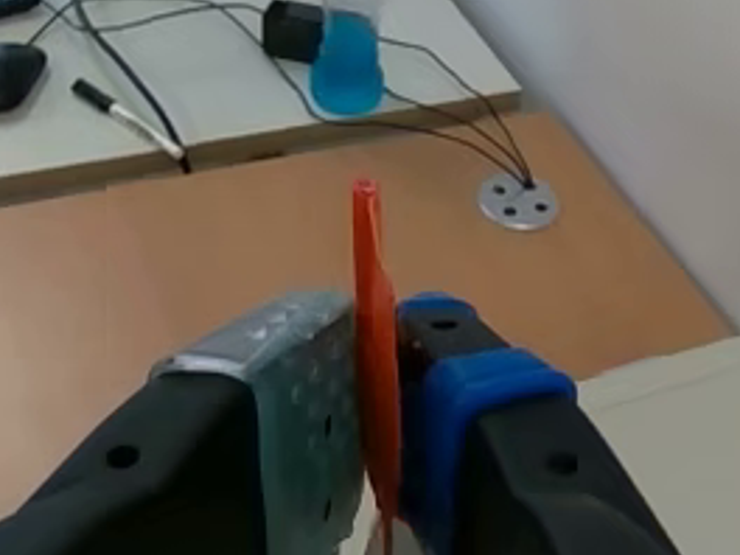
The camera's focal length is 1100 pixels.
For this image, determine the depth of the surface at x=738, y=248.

85.7 cm, roughly.

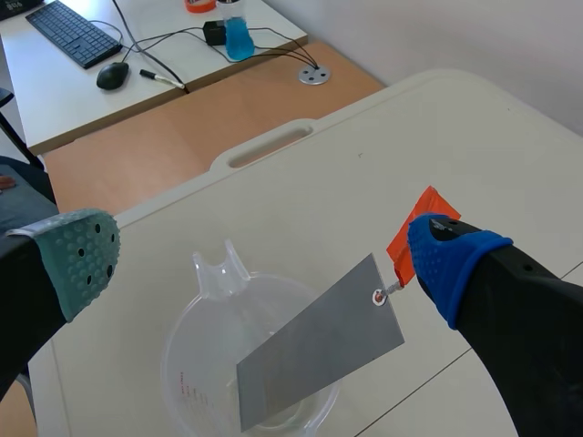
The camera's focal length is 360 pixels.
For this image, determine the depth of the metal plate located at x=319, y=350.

18.1 cm, roughly.

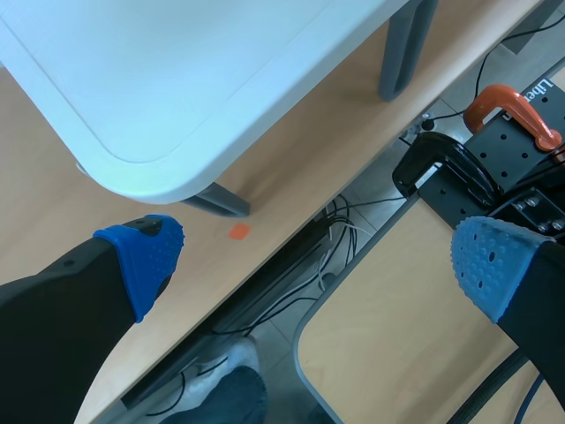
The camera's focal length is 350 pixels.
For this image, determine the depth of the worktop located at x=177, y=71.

23.0 cm, roughly.

